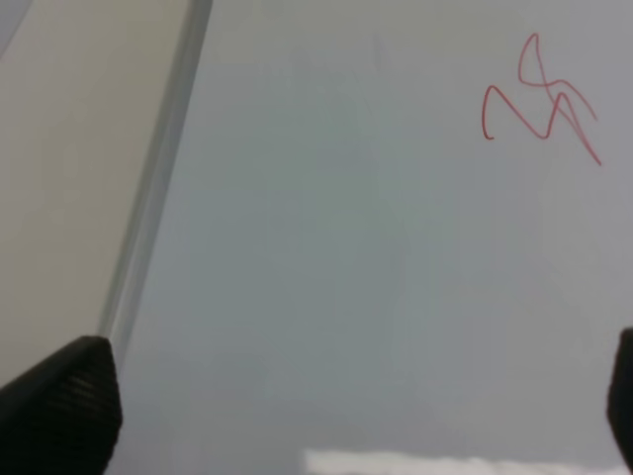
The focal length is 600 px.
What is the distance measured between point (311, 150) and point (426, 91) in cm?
11.3

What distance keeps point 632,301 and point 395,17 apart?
0.32m

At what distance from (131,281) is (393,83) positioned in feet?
0.87

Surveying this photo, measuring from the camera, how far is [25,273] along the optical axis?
1.362ft

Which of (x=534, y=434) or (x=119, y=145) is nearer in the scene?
(x=534, y=434)

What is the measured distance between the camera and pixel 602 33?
544 millimetres

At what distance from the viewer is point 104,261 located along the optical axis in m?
0.42

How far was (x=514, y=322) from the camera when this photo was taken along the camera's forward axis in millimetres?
385

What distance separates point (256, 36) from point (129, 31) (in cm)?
11.9

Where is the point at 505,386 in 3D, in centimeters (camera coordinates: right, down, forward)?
(11.3, 9.1, 36.0)

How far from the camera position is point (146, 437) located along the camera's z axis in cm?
34.3

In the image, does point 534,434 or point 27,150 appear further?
point 27,150

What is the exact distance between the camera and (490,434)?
34.2 cm

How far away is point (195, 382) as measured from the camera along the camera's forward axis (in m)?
0.36

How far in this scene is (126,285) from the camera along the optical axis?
408 millimetres

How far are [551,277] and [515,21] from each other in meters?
0.27

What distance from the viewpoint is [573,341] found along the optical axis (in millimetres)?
377

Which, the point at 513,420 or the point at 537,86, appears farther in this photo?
the point at 537,86

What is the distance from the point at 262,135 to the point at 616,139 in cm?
27.7

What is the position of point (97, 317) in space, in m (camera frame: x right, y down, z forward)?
(-0.142, 0.054, 0.393)

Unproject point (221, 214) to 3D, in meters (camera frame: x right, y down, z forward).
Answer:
(-0.069, -0.015, 0.439)
